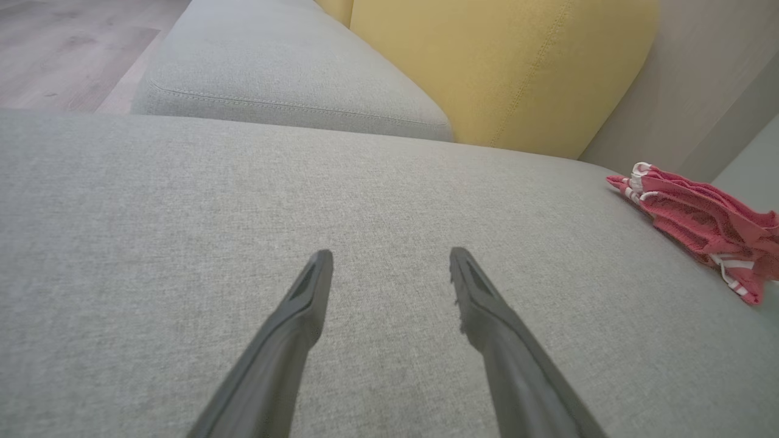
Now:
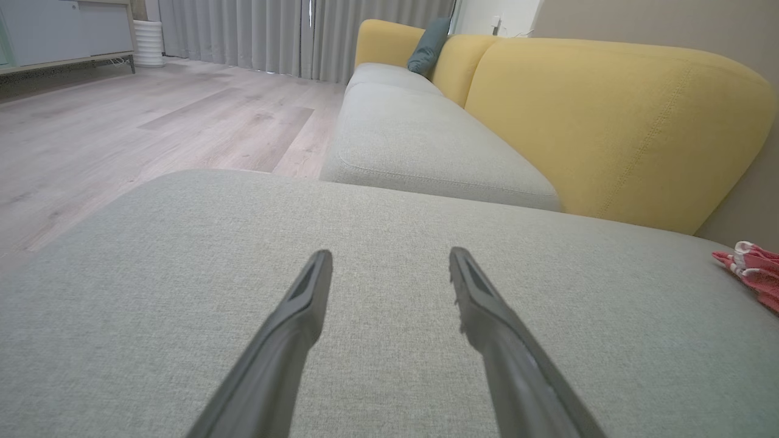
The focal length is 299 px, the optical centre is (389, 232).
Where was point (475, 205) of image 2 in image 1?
[342, 137]
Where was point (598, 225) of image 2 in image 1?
[494, 154]
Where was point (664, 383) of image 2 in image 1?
[594, 372]
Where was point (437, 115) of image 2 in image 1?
[309, 28]
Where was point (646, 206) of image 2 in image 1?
[537, 132]
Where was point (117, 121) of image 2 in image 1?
out of view
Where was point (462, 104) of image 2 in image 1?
[346, 23]
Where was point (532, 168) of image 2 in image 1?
[422, 93]
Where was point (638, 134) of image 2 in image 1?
[532, 46]
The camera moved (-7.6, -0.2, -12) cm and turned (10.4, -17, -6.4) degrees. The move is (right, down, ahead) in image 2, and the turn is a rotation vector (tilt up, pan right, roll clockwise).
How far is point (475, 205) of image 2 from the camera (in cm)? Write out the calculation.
Match in image 1: (342, 137)
Lens distortion: small
Without the rotation = (342, 137) rotated by (-10.4, 17, 6.4) degrees = (439, 195)
Shift in x = 439 - 475 = -36 px
Pixels from centre = 439 - 389 = 50 px
Depth = (focal length * move right - pixels from centre * move ahead) / shift = (299 * (-7.6) - 50 * (-12)) / (-36) = (-2272.4 - (-600)) / (-36) = -1672.4 / (-36) = 46.5 cm
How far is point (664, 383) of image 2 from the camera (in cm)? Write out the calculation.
Match in image 1: (594, 372)
Lens distortion: too large to triangulate
Depth ~ 22.8 cm
